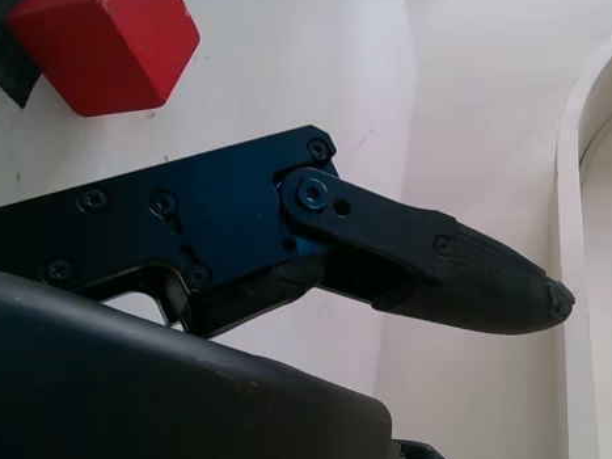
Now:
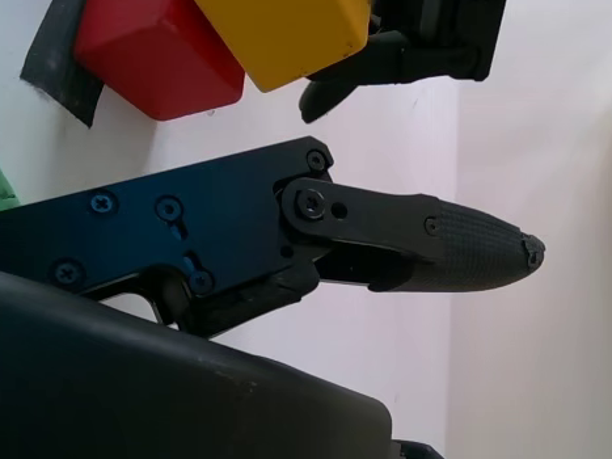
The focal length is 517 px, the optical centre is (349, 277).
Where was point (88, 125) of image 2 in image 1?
[21, 106]
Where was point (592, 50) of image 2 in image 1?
[535, 119]
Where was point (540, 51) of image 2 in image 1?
[488, 114]
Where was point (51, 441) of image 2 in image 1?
on the gripper
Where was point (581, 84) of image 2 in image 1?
[522, 148]
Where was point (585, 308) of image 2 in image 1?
[508, 356]
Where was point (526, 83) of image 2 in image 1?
[473, 141]
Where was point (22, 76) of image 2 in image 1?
out of view
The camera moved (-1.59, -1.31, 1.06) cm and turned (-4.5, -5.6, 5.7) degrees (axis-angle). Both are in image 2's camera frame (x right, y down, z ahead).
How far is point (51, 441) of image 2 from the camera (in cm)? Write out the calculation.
Match in image 1: it moves with the camera, so can't triangulate
Depth by eye ≈ 5.2 cm
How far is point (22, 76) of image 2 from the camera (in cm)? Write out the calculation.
Match in image 1: out of view, so can't triangulate
Depth by eye ≈ 17.5 cm
